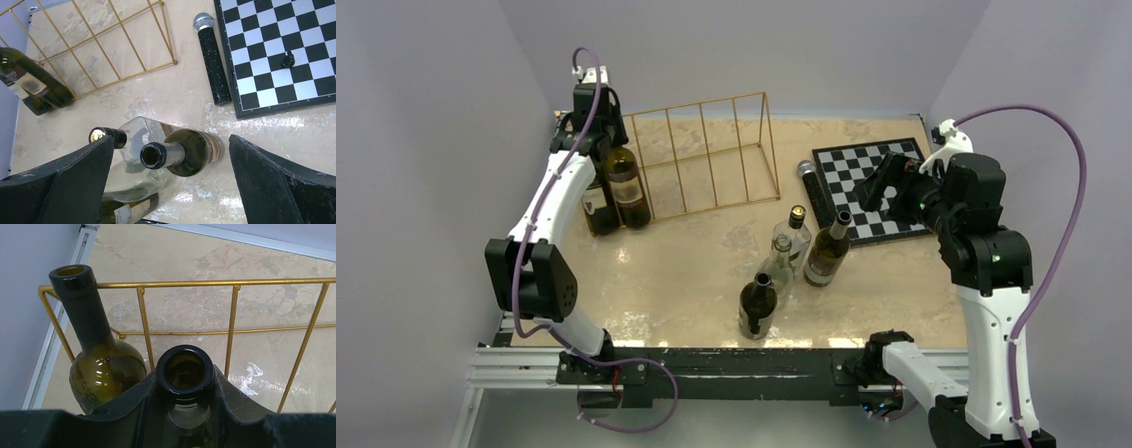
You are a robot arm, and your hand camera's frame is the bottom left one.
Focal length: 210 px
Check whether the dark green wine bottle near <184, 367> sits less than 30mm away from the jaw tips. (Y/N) Y
